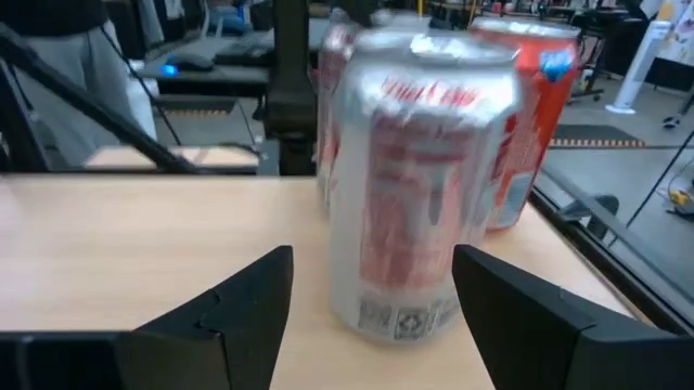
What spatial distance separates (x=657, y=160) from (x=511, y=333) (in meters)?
3.644

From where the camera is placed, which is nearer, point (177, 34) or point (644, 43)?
point (644, 43)

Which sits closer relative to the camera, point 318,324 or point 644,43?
point 318,324

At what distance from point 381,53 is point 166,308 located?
15.4cm

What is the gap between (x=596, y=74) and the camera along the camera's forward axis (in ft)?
13.455

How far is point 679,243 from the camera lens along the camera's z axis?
1.837 m

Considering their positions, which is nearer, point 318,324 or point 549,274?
point 318,324

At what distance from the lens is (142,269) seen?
0.630ft

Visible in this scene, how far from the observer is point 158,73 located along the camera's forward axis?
85.4 centimetres

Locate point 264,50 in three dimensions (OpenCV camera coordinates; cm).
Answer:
(-21.8, -39.6, 94.9)

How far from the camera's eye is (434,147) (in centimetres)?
10.7

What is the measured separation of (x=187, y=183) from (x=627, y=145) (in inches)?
147.41

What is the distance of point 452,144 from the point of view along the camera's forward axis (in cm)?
10.6

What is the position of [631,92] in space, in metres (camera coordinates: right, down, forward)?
(3.090, -1.113, 3.723)

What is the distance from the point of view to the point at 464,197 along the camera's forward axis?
0.117 metres

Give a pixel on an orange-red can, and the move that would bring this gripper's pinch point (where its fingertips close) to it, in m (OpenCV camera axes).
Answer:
(531, 108), offset (0.086, -0.063, 0.069)

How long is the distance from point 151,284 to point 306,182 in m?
0.134

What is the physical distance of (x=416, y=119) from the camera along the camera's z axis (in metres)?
0.105
